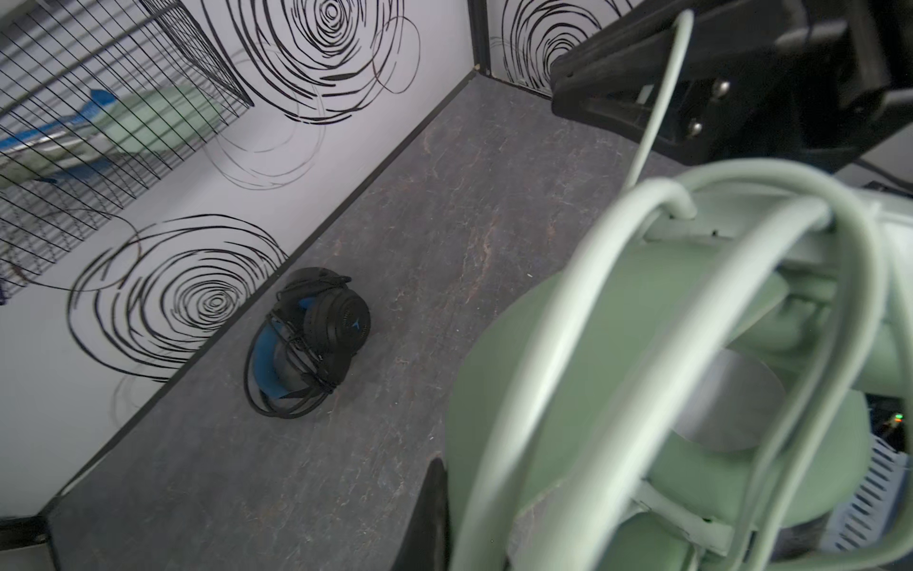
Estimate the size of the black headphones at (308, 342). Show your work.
Actual size ≈ 23.5 cm
Edge pixels: (271, 415), (342, 276)
Size in pixels = √((342 - 271)² + (415 - 276)²) = 156 px
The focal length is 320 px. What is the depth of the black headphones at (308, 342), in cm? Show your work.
Depth = focal length × actual size / size in pixels = 320 × 23.5 / 156 = 48.2 cm
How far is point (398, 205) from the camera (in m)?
0.630
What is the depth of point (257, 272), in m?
0.629
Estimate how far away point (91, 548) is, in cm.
47.7
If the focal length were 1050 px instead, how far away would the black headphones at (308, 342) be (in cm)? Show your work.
Depth = focal length × actual size / size in pixels = 1050 × 23.5 / 156 = 158.2 cm
